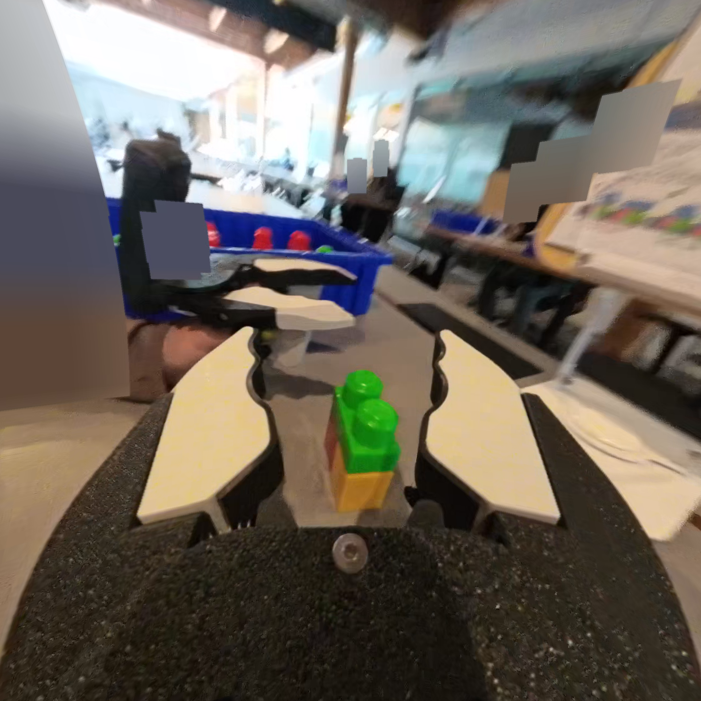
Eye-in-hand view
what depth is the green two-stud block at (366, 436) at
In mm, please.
The camera is 172 millimetres from the green two-stud block at (366, 436).

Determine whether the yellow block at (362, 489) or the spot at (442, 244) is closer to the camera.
That's the yellow block at (362, 489).

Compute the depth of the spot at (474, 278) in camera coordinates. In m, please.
Its depth is about 4.337 metres.

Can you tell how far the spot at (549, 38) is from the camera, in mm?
Its depth is about 3242 millimetres.

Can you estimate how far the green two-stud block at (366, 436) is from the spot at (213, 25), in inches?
roughly 276.9 inches

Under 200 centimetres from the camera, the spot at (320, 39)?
No

